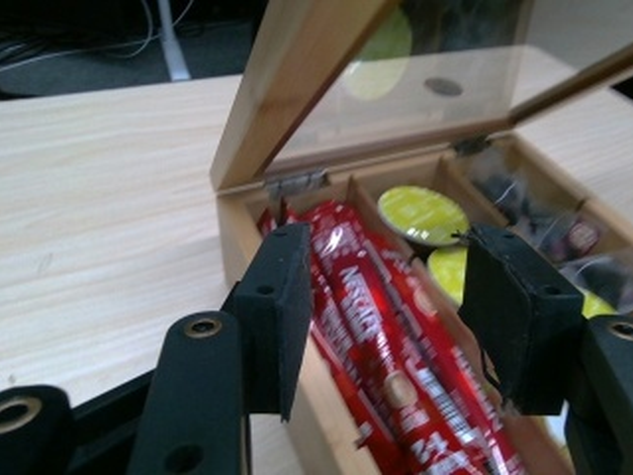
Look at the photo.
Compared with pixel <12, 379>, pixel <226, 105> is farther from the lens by 0.21 metres.
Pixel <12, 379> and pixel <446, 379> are 0.23 metres apart.
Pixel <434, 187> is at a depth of 0.29 metres.
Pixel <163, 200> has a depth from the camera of 0.34 metres.
